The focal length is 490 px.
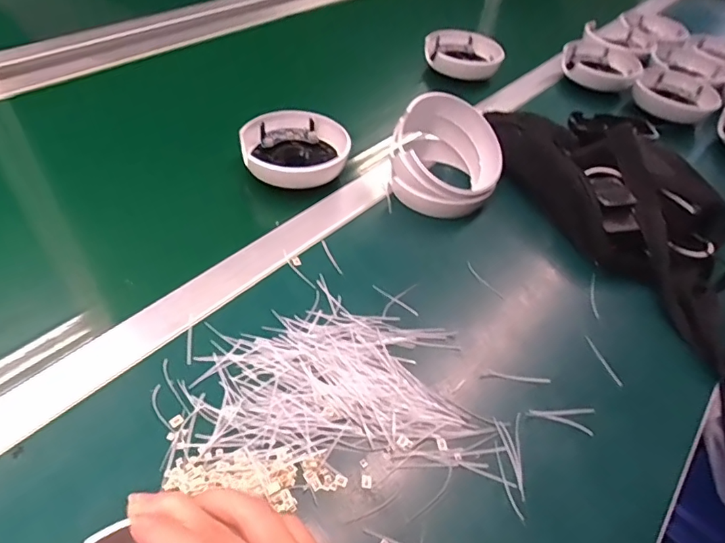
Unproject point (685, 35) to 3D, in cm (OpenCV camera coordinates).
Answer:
(56.9, -41.7, 86.7)

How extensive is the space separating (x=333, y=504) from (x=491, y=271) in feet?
0.836

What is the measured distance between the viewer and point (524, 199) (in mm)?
545

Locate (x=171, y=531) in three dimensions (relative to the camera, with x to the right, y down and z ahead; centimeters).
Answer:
(-7.5, 10.2, 19.4)

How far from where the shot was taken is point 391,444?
342 millimetres

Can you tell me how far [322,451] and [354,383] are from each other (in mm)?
56

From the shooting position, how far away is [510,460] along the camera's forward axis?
344 millimetres

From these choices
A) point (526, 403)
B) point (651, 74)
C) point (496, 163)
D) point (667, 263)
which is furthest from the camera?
point (651, 74)

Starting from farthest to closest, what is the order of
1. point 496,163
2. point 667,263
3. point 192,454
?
1. point 496,163
2. point 667,263
3. point 192,454

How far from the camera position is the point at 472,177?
55.6 centimetres

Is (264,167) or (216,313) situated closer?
(216,313)

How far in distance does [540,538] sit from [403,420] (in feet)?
0.370

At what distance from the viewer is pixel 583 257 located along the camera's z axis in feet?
1.630

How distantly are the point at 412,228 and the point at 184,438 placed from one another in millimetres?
292

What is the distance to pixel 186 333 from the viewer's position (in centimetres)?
39.0

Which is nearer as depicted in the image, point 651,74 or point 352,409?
point 352,409

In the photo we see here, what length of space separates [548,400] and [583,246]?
0.603 ft

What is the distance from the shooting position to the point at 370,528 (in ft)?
1.005

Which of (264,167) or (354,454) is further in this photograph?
(264,167)

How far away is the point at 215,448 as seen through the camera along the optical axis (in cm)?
32.8

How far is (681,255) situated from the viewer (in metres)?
0.500

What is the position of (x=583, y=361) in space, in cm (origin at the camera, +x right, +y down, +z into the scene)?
(18.5, 7.5, 41.1)

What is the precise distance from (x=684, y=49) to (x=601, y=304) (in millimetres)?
736
